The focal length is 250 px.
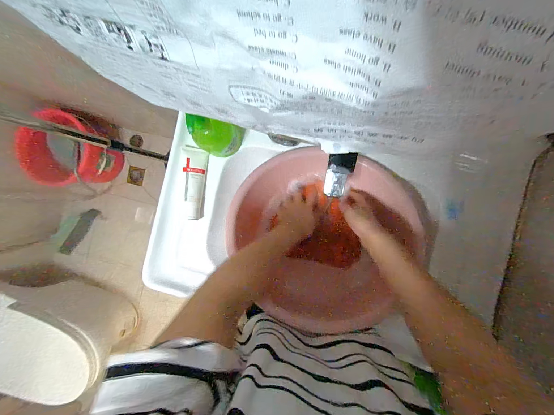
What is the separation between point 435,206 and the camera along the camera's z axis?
0.534 metres

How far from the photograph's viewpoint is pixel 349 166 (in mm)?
356

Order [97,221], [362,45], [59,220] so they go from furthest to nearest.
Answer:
[97,221] → [59,220] → [362,45]

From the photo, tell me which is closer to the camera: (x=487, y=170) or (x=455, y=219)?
(x=487, y=170)

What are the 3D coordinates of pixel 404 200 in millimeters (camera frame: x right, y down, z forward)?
(255, -13, 495)

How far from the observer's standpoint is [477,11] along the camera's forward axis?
0.076 metres

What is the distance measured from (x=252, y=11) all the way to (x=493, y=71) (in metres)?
0.101

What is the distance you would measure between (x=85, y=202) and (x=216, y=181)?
1.386m

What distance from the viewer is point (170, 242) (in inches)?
22.51

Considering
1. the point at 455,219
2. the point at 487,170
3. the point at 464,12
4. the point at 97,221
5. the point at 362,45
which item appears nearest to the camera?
the point at 464,12

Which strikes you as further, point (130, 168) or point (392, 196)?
point (130, 168)

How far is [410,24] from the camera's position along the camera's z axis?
0.290 ft

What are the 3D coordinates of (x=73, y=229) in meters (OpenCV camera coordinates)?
(-1.269, 0.134, 1.532)

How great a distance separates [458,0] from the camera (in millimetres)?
77

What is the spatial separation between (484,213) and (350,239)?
11.08 inches

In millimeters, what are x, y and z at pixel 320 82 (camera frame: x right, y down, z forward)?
(23, -67, 131)

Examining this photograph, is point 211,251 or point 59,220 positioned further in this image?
point 59,220

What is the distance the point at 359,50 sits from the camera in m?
0.107

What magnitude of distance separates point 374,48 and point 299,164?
1.558ft

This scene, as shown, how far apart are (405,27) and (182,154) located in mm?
552

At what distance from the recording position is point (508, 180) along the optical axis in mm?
457

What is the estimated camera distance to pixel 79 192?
1.445m

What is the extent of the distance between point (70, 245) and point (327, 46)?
1.977 meters
